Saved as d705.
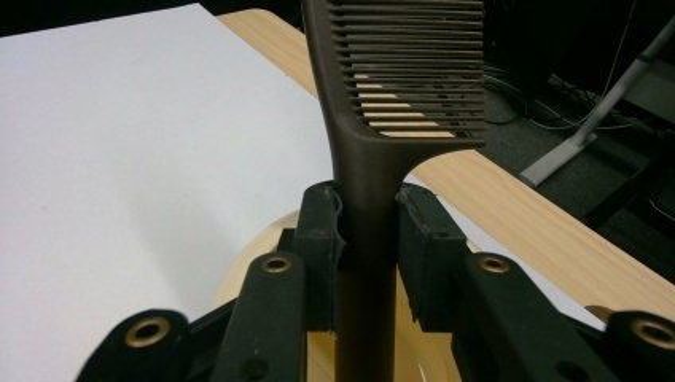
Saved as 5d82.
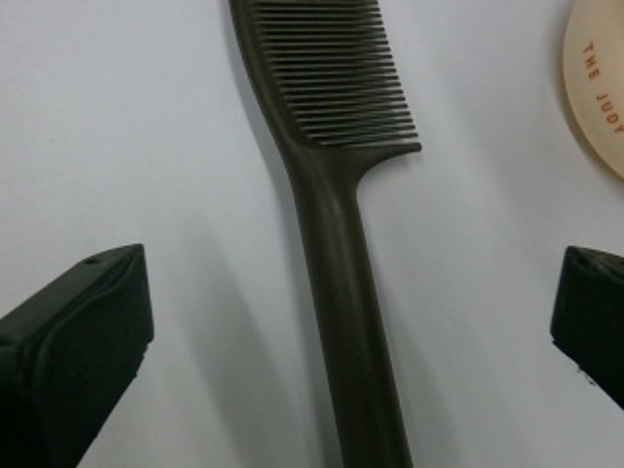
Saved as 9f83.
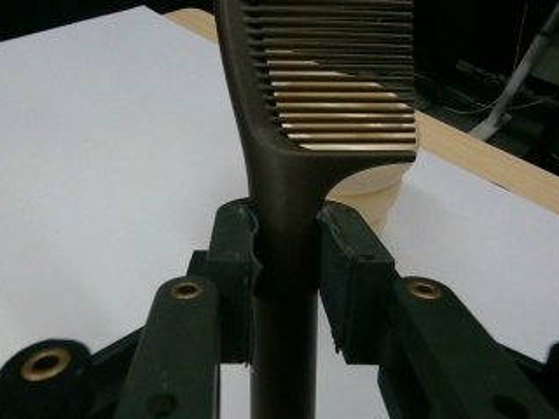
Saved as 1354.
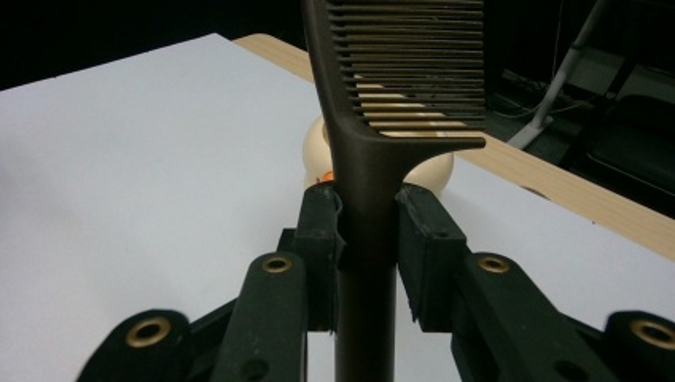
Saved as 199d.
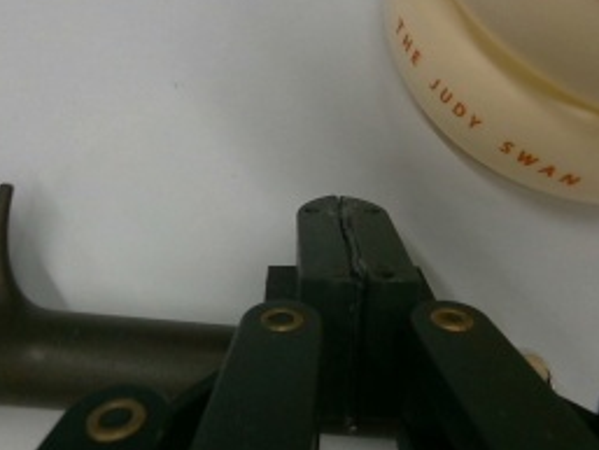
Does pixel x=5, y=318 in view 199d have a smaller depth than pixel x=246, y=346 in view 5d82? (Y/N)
Y
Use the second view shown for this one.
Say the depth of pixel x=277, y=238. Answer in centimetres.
13.4 cm
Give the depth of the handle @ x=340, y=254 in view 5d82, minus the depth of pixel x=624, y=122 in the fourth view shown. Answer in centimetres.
-72.4 cm
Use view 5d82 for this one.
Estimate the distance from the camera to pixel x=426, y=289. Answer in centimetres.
13.9 cm
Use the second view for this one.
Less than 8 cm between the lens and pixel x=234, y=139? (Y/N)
N
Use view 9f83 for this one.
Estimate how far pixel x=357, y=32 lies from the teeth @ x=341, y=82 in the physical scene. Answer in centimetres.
1.3 cm
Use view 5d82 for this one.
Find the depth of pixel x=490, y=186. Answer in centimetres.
14.8 cm
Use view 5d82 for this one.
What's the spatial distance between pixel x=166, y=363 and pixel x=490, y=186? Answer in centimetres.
12.1 cm
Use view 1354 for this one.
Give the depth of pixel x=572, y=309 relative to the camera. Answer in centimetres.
25.2 cm
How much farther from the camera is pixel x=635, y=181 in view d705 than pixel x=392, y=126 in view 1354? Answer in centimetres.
62.8 cm
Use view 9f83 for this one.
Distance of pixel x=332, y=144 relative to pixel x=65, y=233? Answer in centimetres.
24.9 cm
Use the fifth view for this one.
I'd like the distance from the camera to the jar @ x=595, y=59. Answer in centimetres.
7.8 cm
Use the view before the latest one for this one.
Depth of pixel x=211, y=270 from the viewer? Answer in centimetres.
26.5 cm
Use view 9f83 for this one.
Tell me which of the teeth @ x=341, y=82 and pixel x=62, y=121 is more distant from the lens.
pixel x=62, y=121
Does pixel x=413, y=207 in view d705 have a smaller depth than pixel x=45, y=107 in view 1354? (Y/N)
Y
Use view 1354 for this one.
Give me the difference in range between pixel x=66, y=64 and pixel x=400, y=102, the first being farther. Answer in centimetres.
78.9 cm
